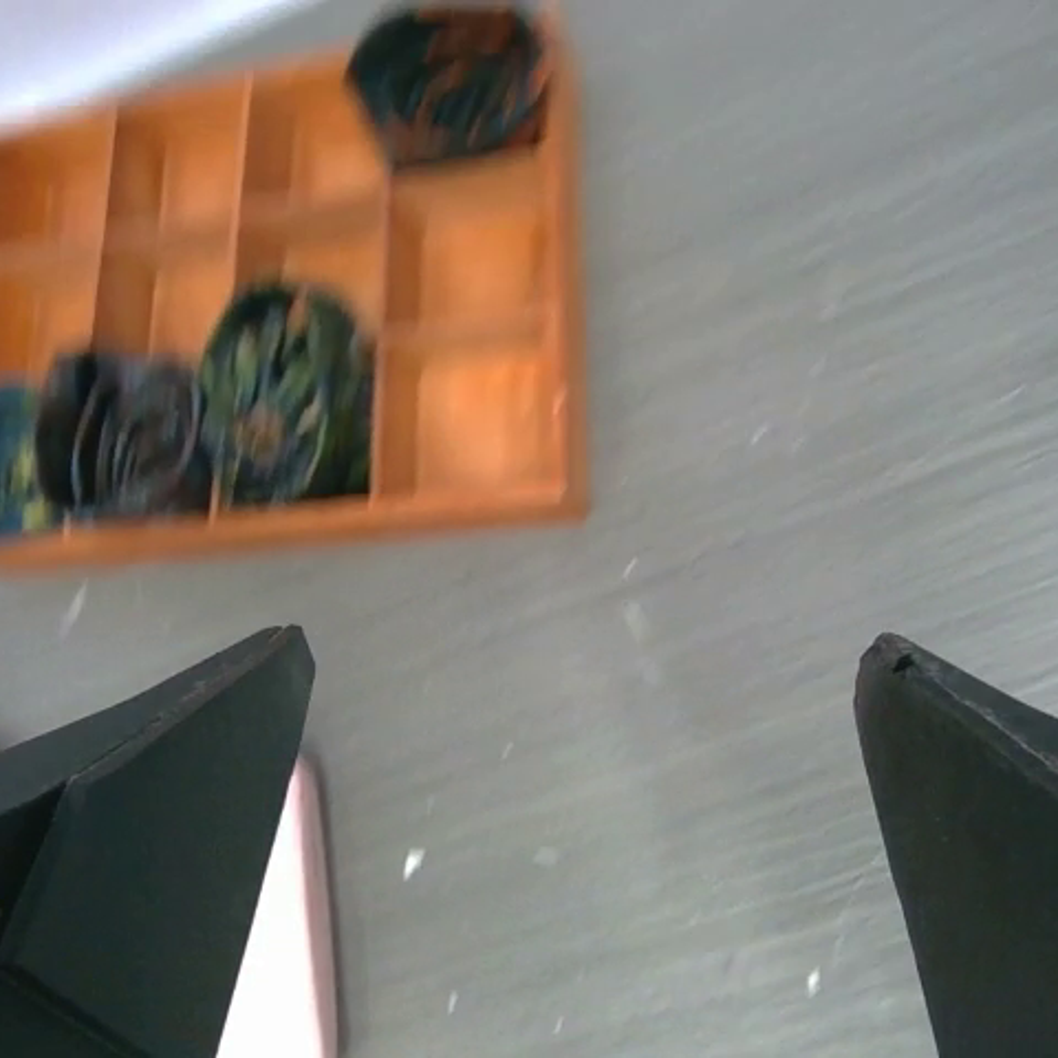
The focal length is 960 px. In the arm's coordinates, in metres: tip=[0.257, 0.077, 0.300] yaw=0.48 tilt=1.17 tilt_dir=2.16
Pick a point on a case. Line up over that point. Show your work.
Case: at (305, 970)
Where the gripper would land: (748, 757)
Offset right in the image ≈ -0.195 m
Offset up in the image ≈ -0.090 m
Image right, in the arm's axes = (cos(yaw), sin(yaw)) = (cos(0.48), sin(0.48)) = (0.887, 0.462)
Image up, in the arm's axes = (-sin(yaw), cos(yaw)) = (-0.462, 0.887)
Move = offset right · image right + offset up · image up = -0.195 · (0.887, 0.462) + (-0.090) · (-0.462, 0.887) = (-0.131, -0.170) m
Target = tip + move = (0.257, 0.077) + (-0.131, -0.170) = (0.126, -0.093) m
Distance to move = √((-0.131)² + (-0.170)²) = 0.215 m
Lined up to begin with (within 0.02 m)? 0.215 ≥ 0.02, so no
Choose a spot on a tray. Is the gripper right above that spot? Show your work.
Tray: at (474, 265)
Where the gripper would land: (748, 757)
Offset right in the image ≈ -0.128 m
Offset up in the image ≈ 0.255 m
Image right, in the arm's axes = (cos(yaw), sin(yaw)) = (cos(0.48), sin(0.48)) = (0.887, 0.462)
Image up, in the arm's axes = (-sin(yaw), cos(yaw)) = (-0.462, 0.887)
Move = offset right · image right + offset up · image up = -0.128 · (0.887, 0.462) + 0.255 · (-0.462, 0.887) = (-0.231, 0.167) m
Target = tip + move = (0.257, 0.077) + (-0.231, 0.167) = (0.026, 0.244) m
Distance to move = √((-0.231)² + 0.167²) = 0.285 m
Lined up (within 0.02 m)? 0.285 ≥ 0.02, so no
